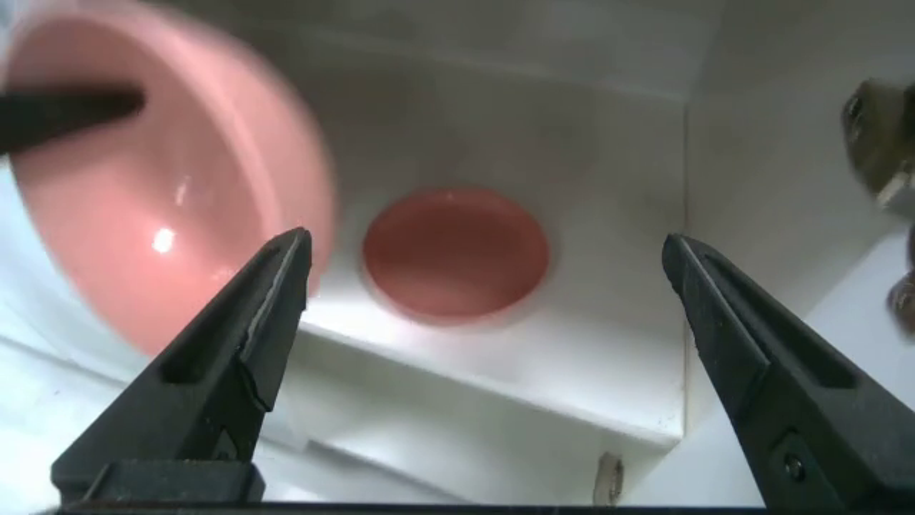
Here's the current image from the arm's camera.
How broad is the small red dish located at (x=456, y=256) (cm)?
17.5 cm
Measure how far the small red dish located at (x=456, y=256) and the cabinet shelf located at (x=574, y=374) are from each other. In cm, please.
15.9 cm
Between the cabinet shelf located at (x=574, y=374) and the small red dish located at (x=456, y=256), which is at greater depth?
the small red dish
